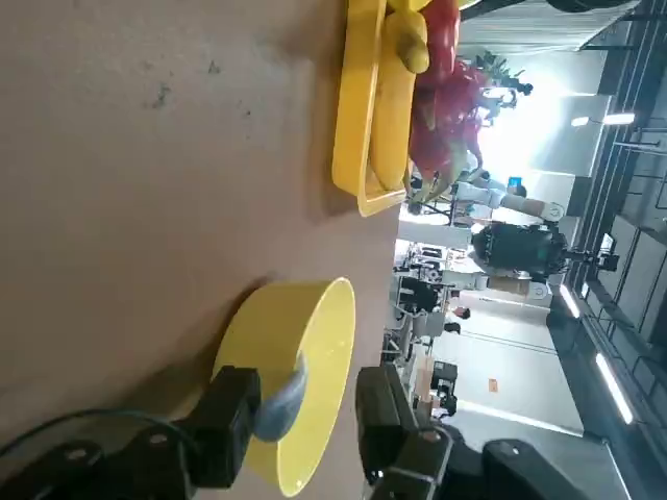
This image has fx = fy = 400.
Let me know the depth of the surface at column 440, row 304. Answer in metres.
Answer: Somewhere near 5.604 m.
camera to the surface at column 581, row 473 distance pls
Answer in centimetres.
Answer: 480.5 cm from the camera.
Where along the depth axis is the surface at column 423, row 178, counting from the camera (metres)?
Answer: Depth: 0.440 m.
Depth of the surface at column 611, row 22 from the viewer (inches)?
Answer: Approximately 199.0 in.
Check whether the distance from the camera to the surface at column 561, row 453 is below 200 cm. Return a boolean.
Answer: false
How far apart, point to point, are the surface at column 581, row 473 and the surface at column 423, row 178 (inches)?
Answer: Approximately 231.3 in.
